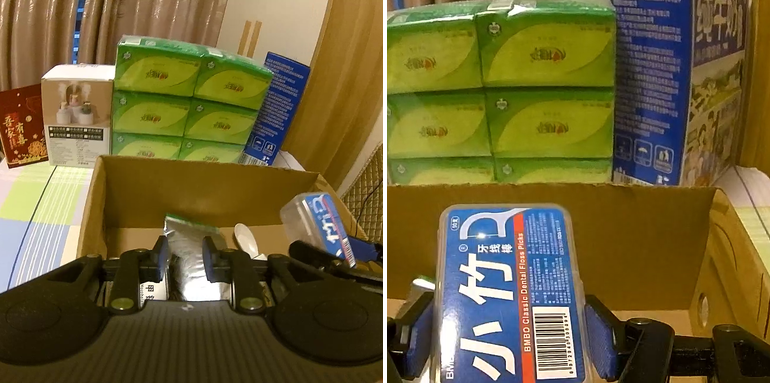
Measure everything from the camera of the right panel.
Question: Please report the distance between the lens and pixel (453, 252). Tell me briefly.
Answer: The camera is 13.6 cm from pixel (453, 252).

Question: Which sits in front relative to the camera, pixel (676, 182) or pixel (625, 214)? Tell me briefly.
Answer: Pixel (625, 214), it seems.

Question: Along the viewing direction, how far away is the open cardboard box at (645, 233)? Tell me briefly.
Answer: 30.6 cm.

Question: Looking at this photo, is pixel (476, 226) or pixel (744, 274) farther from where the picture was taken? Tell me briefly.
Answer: It would be pixel (744, 274).

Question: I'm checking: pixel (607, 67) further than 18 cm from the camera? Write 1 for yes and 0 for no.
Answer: 1

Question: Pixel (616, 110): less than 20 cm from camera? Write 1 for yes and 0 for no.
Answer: 0

